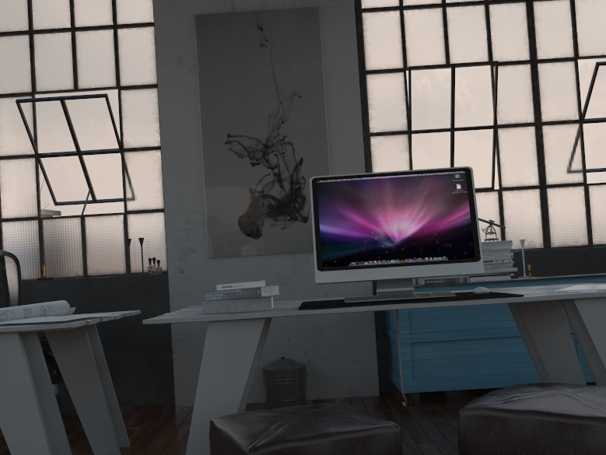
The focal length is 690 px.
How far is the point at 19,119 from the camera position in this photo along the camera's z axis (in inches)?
196

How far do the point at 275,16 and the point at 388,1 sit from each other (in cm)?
90

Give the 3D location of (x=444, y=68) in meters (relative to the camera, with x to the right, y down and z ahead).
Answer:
(0.98, -1.11, 4.85)

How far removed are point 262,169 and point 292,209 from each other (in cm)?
34

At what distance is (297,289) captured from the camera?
4575 millimetres

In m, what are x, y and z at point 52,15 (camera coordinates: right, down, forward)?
(-1.82, -1.54, 5.04)

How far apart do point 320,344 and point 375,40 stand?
2.21 metres

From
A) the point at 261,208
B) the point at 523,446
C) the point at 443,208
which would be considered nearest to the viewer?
the point at 523,446

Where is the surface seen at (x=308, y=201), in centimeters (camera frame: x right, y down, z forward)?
(4, -17, 460)

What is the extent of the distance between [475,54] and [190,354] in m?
2.92

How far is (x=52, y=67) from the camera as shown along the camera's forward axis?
501 cm

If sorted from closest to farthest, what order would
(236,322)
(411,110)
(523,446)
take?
(523,446), (236,322), (411,110)

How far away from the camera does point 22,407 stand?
101 inches

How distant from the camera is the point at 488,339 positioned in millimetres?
4139

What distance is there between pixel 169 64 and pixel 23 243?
1.65 m

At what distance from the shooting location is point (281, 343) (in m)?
4.55

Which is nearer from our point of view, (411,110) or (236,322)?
(236,322)

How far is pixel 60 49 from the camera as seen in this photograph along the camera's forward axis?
5.02m

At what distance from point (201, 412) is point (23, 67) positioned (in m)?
3.49

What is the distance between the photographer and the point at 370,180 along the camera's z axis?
3038mm

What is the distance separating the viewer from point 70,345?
3340 mm

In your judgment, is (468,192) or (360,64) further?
(360,64)

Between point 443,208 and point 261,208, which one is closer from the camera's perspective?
point 443,208
